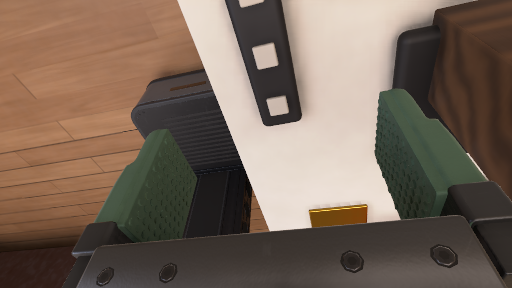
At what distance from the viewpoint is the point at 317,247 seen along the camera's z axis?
0.061 metres

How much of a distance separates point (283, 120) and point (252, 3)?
122mm

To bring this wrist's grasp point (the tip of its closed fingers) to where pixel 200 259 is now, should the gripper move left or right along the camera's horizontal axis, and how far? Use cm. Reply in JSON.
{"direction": "left", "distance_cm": 2.2}

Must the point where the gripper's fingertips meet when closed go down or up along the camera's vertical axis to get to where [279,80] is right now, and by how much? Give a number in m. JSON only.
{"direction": "up", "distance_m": 0.060}

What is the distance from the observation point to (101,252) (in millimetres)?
75

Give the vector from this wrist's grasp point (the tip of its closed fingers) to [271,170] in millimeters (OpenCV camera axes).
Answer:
(13, 38, 238)

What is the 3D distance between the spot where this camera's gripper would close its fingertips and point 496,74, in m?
0.150

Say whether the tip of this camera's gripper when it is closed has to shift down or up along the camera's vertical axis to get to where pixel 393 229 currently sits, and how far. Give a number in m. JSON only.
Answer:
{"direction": "down", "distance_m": 0.020}

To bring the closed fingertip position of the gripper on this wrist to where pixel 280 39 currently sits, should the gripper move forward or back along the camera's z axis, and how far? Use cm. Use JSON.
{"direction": "forward", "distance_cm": 10.2}

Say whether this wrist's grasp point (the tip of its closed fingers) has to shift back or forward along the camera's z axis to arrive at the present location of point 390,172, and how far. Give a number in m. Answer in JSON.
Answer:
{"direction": "back", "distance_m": 0.020}

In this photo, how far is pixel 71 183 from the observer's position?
5.475 feet

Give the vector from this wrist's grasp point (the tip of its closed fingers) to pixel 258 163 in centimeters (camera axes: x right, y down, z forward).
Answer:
(-0.5, 2.7, 23.0)

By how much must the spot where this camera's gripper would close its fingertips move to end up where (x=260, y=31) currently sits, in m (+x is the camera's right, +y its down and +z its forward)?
(-0.005, -0.095, 0.098)

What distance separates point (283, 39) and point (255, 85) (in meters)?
0.052

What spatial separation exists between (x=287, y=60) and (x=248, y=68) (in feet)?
0.122

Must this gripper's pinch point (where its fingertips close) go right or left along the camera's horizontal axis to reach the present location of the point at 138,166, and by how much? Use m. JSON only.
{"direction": "left", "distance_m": 0.057}

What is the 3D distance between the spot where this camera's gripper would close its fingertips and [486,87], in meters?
0.154

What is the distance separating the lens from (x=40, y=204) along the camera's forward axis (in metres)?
1.847

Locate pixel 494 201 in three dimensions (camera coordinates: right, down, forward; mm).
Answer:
(57, 14, 65)

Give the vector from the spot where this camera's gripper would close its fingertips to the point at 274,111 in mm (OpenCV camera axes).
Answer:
(11, -33, 149)
